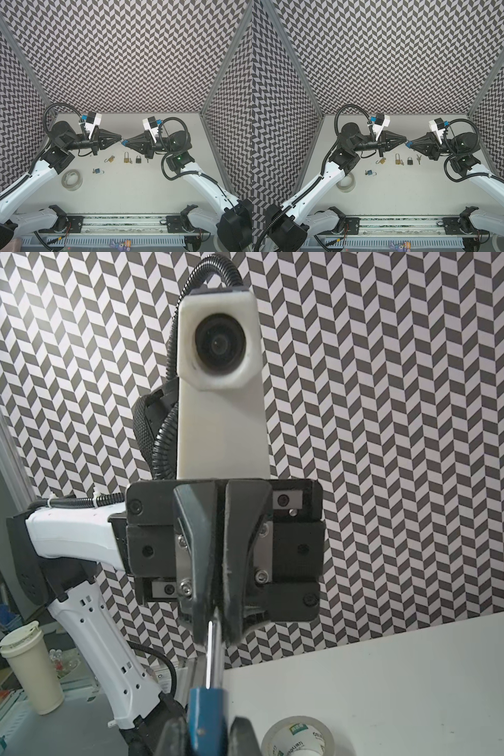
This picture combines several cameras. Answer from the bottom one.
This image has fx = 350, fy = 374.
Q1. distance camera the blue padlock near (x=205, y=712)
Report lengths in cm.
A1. It's about 8.4 centimetres away.

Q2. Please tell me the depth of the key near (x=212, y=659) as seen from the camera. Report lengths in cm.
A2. I'd estimate 9.7 centimetres.

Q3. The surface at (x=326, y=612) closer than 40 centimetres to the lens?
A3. No.

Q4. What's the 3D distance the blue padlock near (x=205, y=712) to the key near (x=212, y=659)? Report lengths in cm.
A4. My estimate is 1.5 centimetres.

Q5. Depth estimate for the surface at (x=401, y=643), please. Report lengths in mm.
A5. 684 millimetres.

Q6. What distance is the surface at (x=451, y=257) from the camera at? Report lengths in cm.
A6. 65.3 centimetres.

